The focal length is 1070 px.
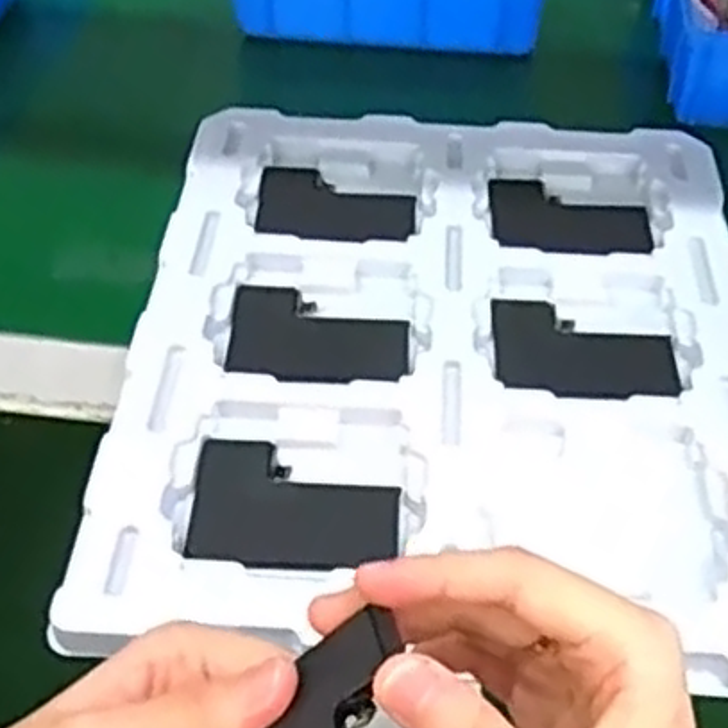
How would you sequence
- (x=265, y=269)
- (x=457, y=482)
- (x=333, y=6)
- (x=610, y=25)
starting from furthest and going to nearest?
(x=610, y=25) → (x=333, y=6) → (x=265, y=269) → (x=457, y=482)

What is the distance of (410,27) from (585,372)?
0.28 metres

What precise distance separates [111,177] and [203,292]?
223mm

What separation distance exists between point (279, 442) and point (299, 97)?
1.049 feet

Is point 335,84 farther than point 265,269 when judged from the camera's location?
Yes

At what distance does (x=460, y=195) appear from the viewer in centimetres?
53.7

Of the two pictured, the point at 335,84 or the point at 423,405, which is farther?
the point at 335,84

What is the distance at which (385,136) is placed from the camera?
57.0cm

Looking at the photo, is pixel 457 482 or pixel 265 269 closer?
pixel 457 482

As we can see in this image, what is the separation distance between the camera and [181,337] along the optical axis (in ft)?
1.53

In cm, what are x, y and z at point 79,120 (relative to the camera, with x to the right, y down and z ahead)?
(-17.9, -15.3, 67.6)

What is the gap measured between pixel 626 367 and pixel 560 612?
0.22 metres

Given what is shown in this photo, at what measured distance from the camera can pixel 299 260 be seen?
507 millimetres

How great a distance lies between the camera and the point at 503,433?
43.8 centimetres

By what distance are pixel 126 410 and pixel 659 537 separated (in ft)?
0.71

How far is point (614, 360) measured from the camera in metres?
0.47

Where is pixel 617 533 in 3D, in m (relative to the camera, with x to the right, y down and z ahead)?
(0.097, 0.065, 0.409)

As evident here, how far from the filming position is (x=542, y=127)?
57.8 centimetres

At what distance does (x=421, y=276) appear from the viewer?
0.50 meters

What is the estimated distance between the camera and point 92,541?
15.78 inches

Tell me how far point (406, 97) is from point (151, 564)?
1.298ft

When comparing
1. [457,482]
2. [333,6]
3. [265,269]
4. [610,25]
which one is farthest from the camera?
[610,25]

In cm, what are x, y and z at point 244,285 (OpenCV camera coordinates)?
(-5.5, -3.6, 49.6)
